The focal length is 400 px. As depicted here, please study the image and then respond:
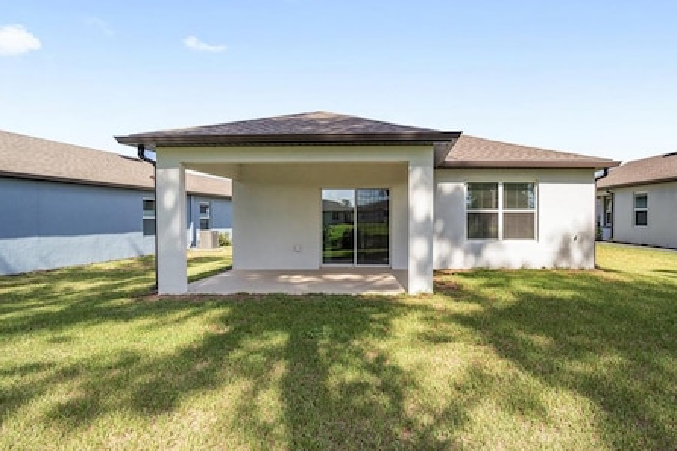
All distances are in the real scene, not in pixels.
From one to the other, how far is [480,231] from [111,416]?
9543 millimetres

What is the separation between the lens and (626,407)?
2.99m

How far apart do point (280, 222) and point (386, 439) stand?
8967 mm

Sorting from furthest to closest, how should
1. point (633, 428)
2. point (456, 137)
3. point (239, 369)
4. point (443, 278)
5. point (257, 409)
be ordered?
point (443, 278)
point (456, 137)
point (239, 369)
point (257, 409)
point (633, 428)

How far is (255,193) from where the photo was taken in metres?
11.5

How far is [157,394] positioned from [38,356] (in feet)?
6.97

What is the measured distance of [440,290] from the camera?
315 inches

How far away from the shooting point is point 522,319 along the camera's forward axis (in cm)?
568

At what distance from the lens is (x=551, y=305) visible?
6396 millimetres

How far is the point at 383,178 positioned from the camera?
1090cm

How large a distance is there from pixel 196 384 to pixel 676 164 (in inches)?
802

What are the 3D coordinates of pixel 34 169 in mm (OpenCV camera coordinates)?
(-8831, -1657, 13385)

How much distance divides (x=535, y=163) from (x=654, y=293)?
4591 mm

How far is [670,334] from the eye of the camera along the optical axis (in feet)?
15.2

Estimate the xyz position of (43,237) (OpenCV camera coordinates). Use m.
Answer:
(-8.69, 0.37, 13.52)

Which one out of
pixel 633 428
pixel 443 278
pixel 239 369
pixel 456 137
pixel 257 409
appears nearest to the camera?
pixel 633 428

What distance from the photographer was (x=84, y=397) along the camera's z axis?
154 inches

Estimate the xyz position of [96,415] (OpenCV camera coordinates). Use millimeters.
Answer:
(-1910, 1535, 3557)

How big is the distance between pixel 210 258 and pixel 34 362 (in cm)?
1050

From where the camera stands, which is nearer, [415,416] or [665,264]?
[415,416]

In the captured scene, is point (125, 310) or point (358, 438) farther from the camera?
point (125, 310)

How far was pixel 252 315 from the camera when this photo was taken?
6.54 meters

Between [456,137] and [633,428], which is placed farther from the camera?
[456,137]
